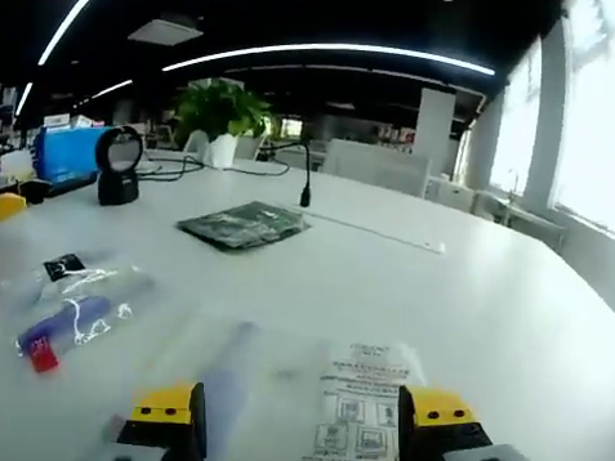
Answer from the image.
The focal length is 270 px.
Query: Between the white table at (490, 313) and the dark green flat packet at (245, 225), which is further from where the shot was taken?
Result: The dark green flat packet is farther.
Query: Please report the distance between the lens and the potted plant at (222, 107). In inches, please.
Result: That's 31.0 in.
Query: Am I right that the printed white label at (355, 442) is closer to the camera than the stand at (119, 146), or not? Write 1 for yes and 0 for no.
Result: 1
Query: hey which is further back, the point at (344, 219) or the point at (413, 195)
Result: The point at (413, 195) is further away.
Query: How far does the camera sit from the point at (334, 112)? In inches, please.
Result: The point at (334, 112) sits about 208.9 in away.
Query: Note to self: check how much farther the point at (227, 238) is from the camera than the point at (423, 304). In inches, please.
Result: About 2.5 in.
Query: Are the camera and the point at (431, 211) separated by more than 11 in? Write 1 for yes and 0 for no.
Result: 1
